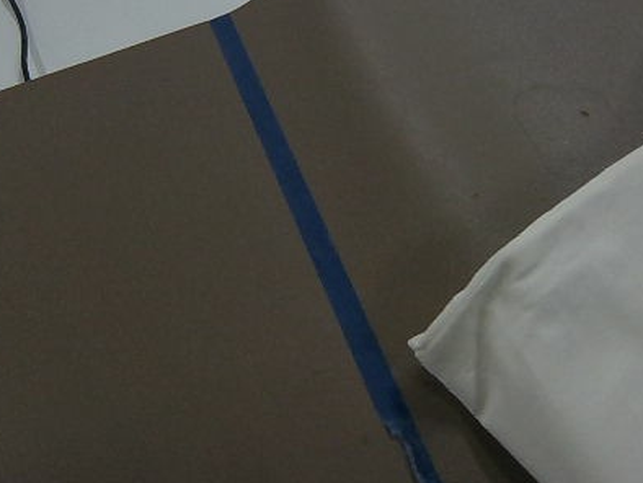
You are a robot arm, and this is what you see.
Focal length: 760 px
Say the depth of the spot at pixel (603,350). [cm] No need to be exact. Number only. 26
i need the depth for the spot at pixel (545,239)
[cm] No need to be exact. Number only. 27
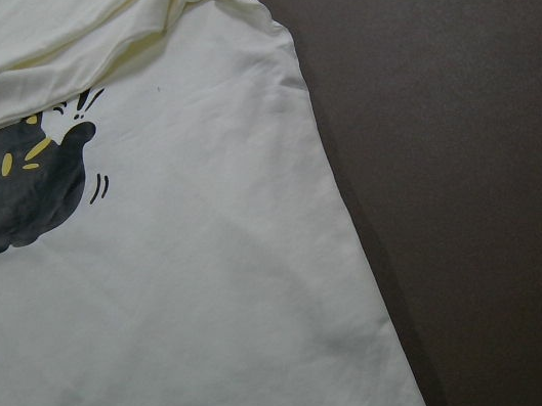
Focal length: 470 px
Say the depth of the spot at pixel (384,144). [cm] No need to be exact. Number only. 25
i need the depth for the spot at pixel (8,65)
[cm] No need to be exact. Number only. 40
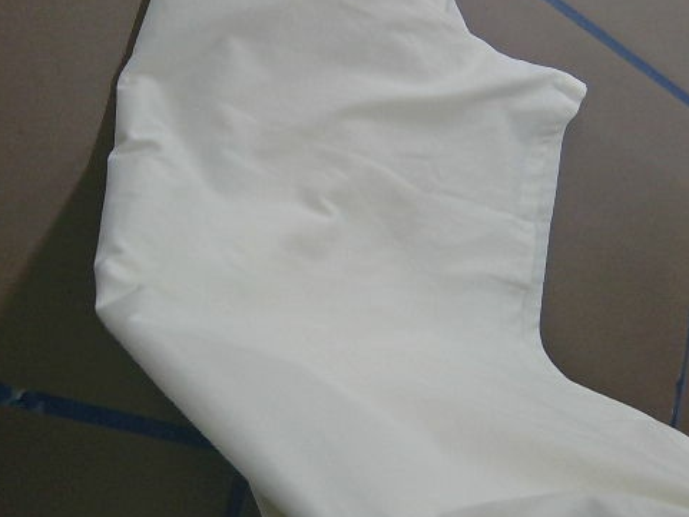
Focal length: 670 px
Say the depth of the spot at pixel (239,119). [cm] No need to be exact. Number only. 40
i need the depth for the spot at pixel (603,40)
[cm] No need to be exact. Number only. 57
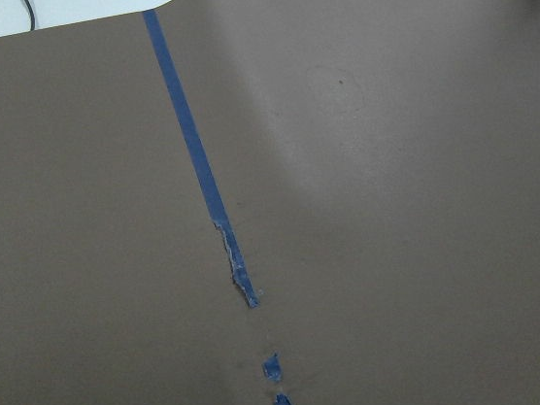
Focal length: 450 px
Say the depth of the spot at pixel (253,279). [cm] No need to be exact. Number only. 29
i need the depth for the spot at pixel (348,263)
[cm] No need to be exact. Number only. 31
